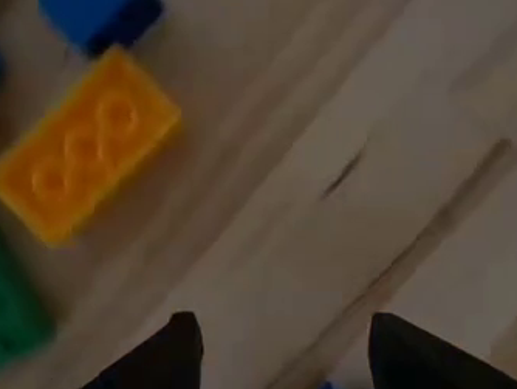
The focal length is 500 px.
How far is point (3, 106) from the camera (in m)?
0.19
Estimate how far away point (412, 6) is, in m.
0.18
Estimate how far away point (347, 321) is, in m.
0.20
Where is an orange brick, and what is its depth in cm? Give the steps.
Pixel: (93, 140)
Edge pixels: (17, 215), (151, 80)
Apparent size = sqrt((151 - 17)^2 + (215 - 80)^2) = 190 px
Real size ≈ 6.5 cm
Depth = focal length * real size / apparent size = 500 * 6.5 / 190 = 17.1 cm
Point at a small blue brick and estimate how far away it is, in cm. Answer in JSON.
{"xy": [99, 2], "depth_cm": 15.2}
